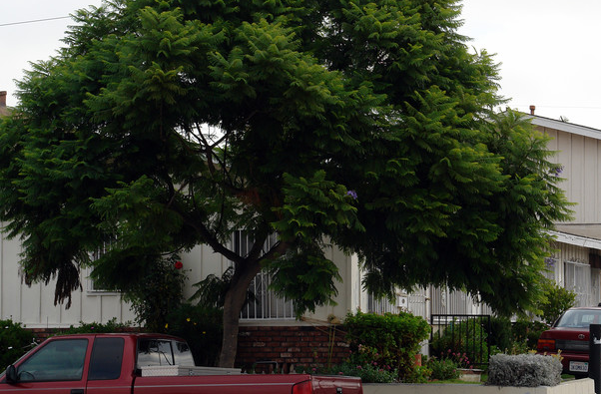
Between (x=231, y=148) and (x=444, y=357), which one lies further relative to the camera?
(x=444, y=357)

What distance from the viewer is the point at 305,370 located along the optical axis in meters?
17.0

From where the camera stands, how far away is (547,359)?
51.0ft

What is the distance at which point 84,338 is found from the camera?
43.8 ft

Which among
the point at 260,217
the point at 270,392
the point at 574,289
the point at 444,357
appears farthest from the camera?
the point at 574,289

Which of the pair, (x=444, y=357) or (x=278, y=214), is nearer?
(x=278, y=214)

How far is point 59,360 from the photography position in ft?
44.0

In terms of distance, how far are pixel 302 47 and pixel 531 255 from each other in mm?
3847

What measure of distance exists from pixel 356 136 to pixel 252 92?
1460 millimetres

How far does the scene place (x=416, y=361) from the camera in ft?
56.1

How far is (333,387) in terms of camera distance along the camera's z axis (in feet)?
41.0

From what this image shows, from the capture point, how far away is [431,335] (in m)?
19.5

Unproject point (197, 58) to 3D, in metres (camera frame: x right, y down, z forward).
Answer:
(-1.13, -1.52, 12.83)

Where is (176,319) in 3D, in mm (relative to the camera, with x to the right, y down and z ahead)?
(-1881, 1865, 17532)

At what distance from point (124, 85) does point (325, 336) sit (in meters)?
6.09

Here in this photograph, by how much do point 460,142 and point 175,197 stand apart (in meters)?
3.59

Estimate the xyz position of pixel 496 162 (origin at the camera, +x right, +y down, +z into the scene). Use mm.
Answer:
(2309, -416, 13421)

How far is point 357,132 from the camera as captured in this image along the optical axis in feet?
43.7

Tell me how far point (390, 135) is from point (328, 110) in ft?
2.56

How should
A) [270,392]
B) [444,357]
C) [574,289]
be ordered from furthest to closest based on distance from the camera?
1. [574,289]
2. [444,357]
3. [270,392]

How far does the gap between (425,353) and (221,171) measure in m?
6.05

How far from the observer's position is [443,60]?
14147 millimetres

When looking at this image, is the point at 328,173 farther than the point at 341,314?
No
